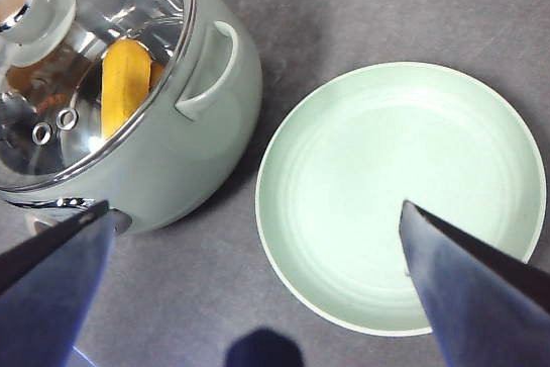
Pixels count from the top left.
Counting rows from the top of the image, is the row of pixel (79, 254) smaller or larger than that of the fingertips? The row number is larger for pixel (79, 254).
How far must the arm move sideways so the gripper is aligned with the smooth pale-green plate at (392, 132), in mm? Should be 108 mm to the right.
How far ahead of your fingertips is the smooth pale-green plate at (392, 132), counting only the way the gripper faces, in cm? 22.0 cm more.
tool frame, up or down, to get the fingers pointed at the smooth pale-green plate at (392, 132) You'd move down.
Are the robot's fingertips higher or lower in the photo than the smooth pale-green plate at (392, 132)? The robot's fingertips are lower in the photo.
